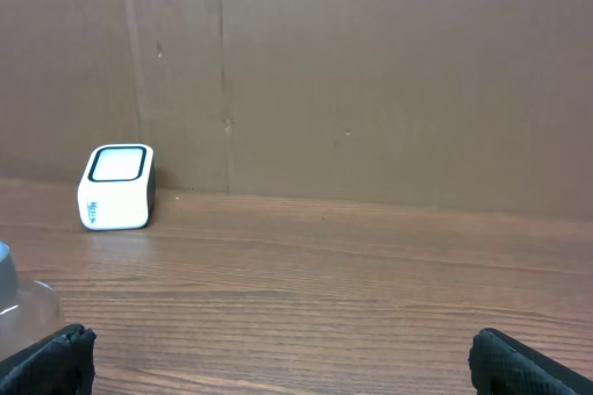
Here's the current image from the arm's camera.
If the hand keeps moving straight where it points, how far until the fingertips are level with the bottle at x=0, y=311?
0.069 metres more.
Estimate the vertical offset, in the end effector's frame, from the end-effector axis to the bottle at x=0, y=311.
It's 0.048 metres down.
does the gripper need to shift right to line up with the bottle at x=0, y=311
No
